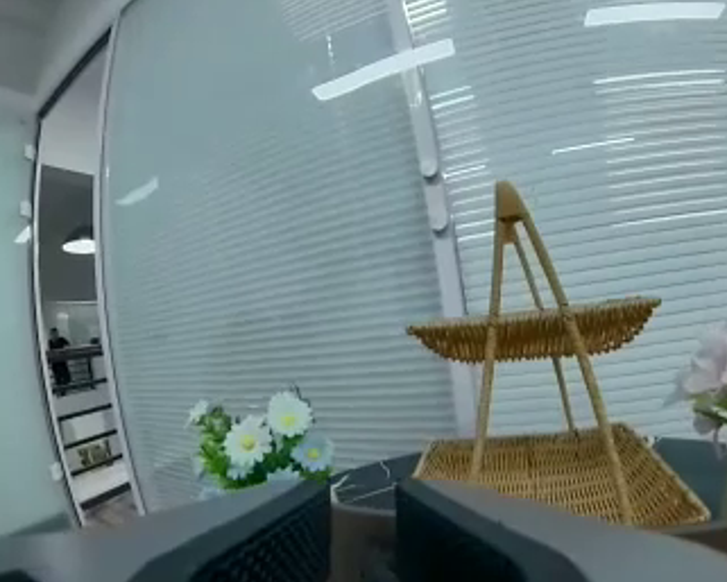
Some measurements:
| farther target (pixel <159, 232>, pixel <408, 415>) | pixel <159, 232> |
| farther target (pixel <345, 358>, pixel <82, 503>) | pixel <82, 503> |
| farther target (pixel <109, 250>, pixel <628, 485>) | pixel <109, 250> |
| depth at pixel <440, 388> | 58.4 centimetres |
| Euclidean pixel <408, 415>–pixel <159, 232> | 80.3 centimetres |
